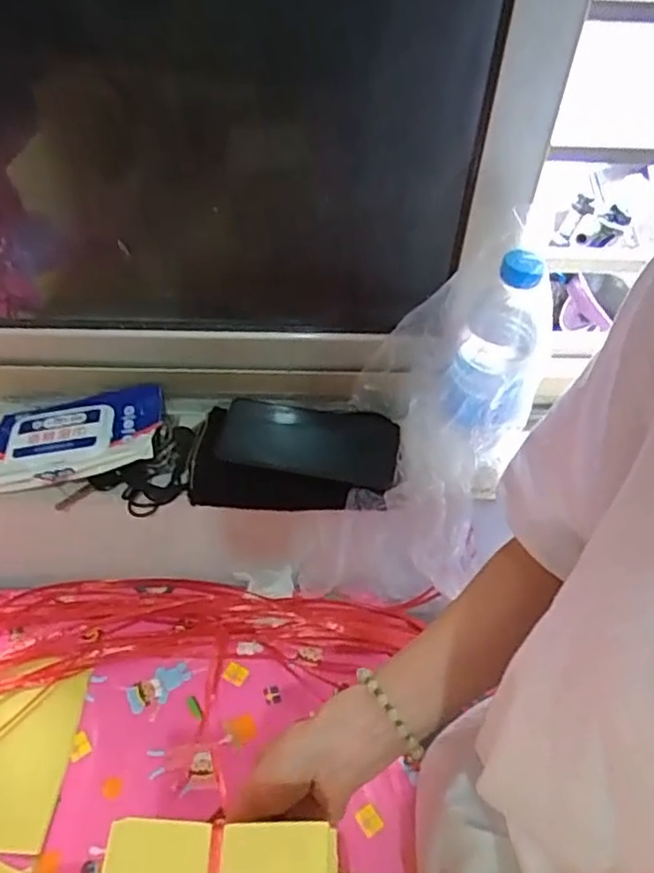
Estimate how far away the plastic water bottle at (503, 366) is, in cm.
54.9
